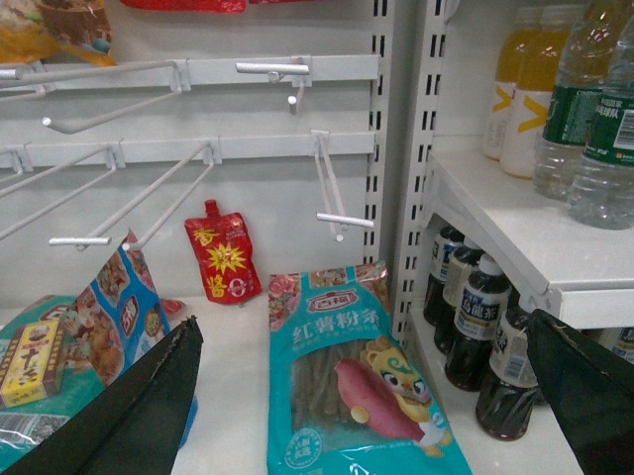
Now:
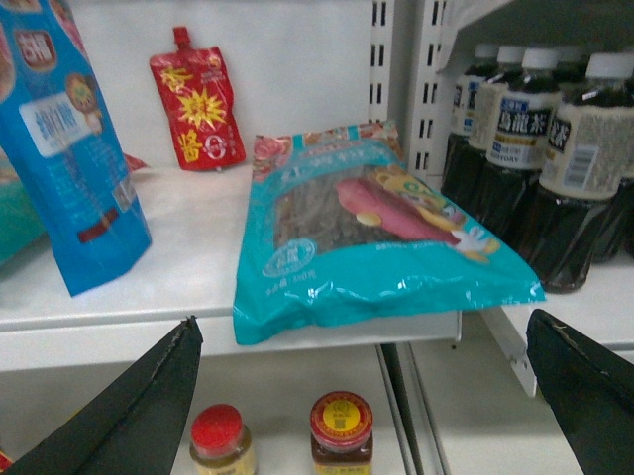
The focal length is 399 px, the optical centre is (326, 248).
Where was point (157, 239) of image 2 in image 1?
[200, 401]
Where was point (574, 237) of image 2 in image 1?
[513, 409]
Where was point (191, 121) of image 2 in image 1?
[218, 268]
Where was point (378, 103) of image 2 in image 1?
[371, 244]
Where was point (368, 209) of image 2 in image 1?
[359, 402]
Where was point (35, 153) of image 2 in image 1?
hidden
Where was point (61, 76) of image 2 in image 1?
[142, 320]
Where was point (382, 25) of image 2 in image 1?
[374, 191]
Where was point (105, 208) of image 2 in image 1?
hidden
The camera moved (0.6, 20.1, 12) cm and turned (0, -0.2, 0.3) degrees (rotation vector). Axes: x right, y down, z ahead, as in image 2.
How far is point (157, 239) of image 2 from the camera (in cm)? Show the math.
Same point in image 1: (200, 401)
Lens distortion: small
With the camera's turn undone = (200, 401) rotated by (0, 0.2, -0.3) degrees = (202, 401)
Shift in y = 401 - 239 = 162 px
Pixels from centre = 401 - 248 = 153 px
Depth = (focal length * move down - pixels from centre * move ahead) / shift = (399 * 20.1 - 153 * 12) / 162 = (8019.9 - 1836) / 162 = 6183.9 / 162 = 38.2 cm
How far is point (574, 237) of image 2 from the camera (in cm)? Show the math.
Same point in image 1: (513, 409)
Lens distortion: small
With the camera's turn undone = (513, 409) rotated by (0, 0.2, -0.3) degrees = (516, 408)
Shift in y = 408 - 237 = 171 px
Pixels from centre = 408 - 248 = 160 px
Depth = (focal length * move down - pixels from centre * move ahead) / shift = (399 * 20.1 - 160 * 12) / 171 = (8019.9 - 1920) / 171 = 6099.9 / 171 = 35.7 cm
